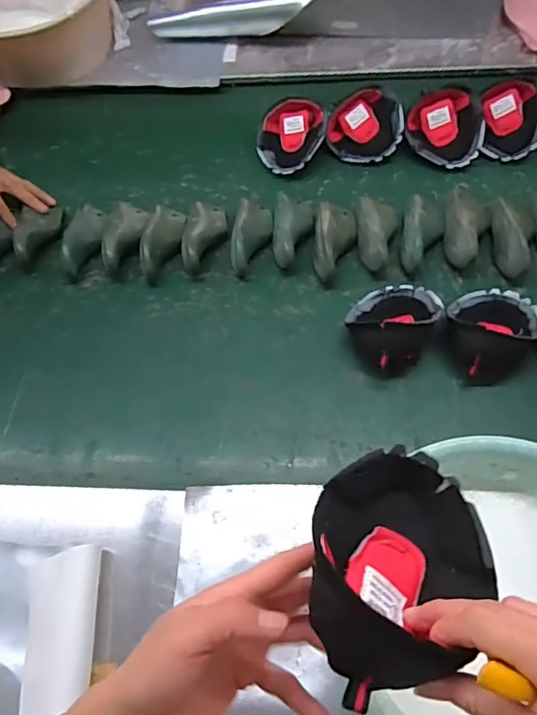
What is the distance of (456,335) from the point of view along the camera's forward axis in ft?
2.232

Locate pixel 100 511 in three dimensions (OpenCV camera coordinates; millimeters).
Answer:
(-208, 193, 640)

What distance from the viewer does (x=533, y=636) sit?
238 millimetres

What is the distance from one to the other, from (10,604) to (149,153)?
757 mm

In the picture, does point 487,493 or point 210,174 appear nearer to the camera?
point 487,493

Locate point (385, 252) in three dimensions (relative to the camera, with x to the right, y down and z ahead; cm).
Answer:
(16.6, -14.7, 74.2)

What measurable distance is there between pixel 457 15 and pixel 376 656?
105.9 centimetres

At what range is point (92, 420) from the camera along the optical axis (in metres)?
0.709

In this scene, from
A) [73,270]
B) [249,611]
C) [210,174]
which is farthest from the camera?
[210,174]

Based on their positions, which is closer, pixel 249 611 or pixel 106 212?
pixel 249 611

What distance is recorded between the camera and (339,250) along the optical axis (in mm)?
780

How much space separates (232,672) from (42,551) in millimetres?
387

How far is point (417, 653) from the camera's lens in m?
0.255

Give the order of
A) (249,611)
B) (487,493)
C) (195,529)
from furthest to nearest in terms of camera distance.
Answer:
(195,529)
(487,493)
(249,611)

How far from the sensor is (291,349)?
29.32 inches

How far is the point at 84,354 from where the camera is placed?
2.535 feet

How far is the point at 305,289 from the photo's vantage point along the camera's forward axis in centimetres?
79.6

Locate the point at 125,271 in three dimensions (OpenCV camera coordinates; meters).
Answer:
(-0.223, -0.133, 0.833)

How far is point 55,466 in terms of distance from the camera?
68.8cm

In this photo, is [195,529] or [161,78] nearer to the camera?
[195,529]

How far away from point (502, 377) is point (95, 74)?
0.905 metres

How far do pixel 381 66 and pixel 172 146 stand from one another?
1.341ft

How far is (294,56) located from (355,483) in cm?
93.2
